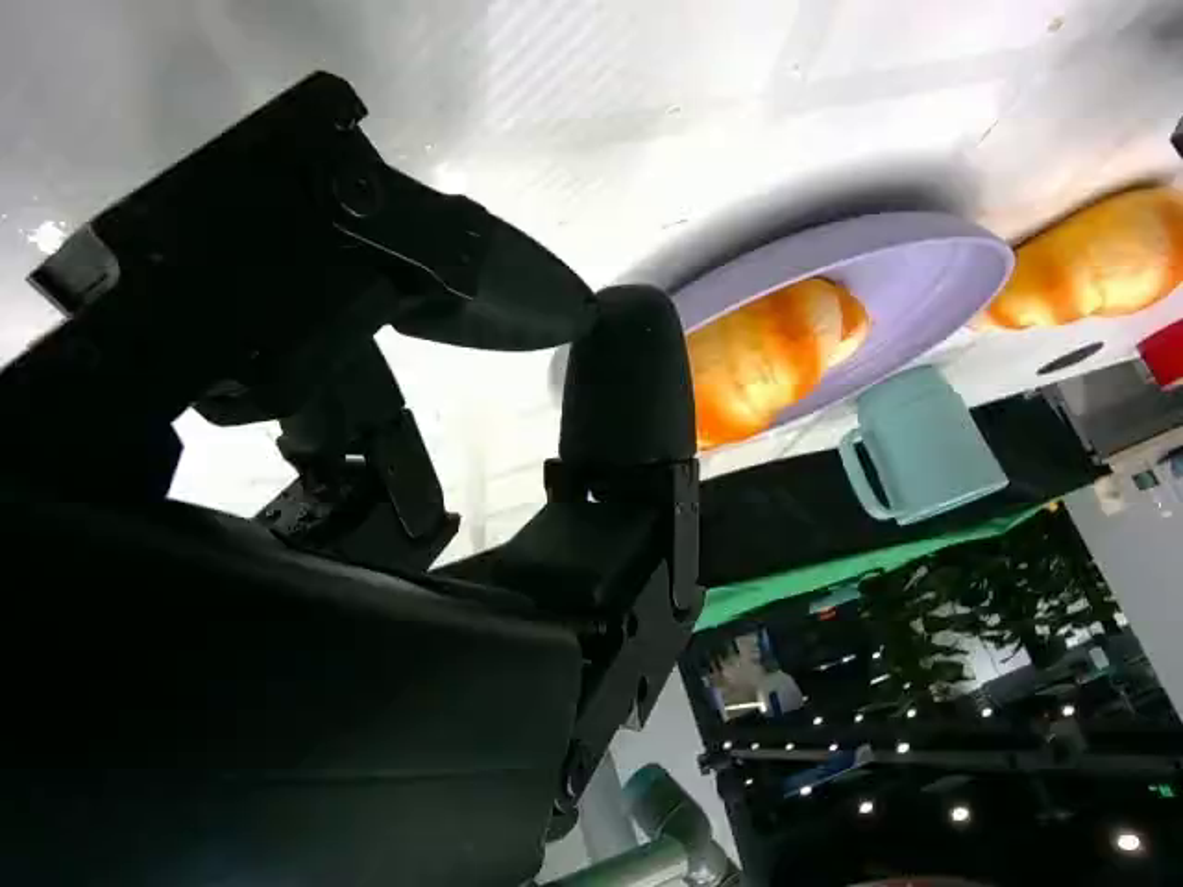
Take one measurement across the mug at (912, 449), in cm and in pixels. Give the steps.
Physical span ≈ 9.1 cm
Edge pixels: (851, 480), (971, 420)
Apparent span = √((971 − 851)² + (480 − 420)²) = 134 px
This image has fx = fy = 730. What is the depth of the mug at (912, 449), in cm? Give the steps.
Depth = focal length × physical span / apparent span = 730 × 9.1 / 134 = 49.6 cm
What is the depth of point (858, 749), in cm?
438.6
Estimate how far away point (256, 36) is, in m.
0.13
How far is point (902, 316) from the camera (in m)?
0.36
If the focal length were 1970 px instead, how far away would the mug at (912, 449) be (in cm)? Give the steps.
Depth = focal length × physical span / apparent span = 1970 × 9.1 / 134 = 133.8 cm
